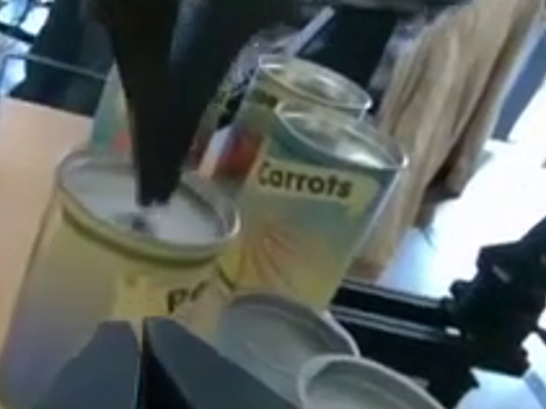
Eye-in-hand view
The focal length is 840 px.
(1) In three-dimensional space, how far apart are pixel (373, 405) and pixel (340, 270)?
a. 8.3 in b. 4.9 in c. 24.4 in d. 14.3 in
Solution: b
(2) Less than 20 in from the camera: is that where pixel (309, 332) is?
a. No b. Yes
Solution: b
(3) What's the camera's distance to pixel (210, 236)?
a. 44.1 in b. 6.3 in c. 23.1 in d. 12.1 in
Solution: d
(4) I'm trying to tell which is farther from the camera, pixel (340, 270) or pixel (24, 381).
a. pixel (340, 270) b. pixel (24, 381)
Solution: a
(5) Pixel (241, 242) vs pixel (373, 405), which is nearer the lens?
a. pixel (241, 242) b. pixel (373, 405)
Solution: b
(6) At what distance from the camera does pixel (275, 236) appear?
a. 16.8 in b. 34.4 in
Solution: a
